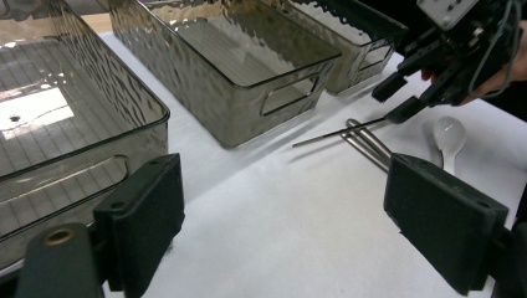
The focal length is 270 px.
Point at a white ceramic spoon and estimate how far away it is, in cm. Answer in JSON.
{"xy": [449, 128], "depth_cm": 36.8}
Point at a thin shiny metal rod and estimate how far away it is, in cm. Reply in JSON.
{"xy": [368, 123], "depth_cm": 34.5}
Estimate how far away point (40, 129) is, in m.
0.234
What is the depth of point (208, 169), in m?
0.249
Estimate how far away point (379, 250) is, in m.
0.230
